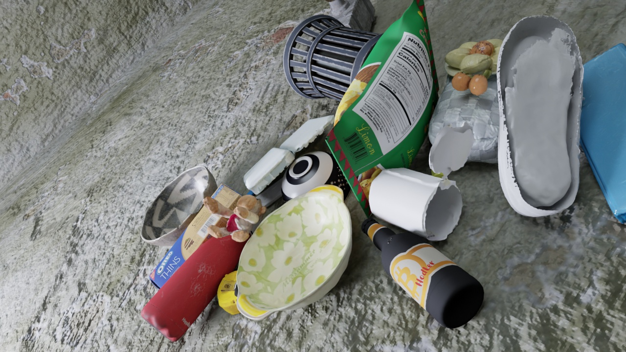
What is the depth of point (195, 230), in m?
0.758
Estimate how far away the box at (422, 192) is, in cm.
56.3
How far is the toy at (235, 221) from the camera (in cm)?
71.0
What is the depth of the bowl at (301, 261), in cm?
63.3
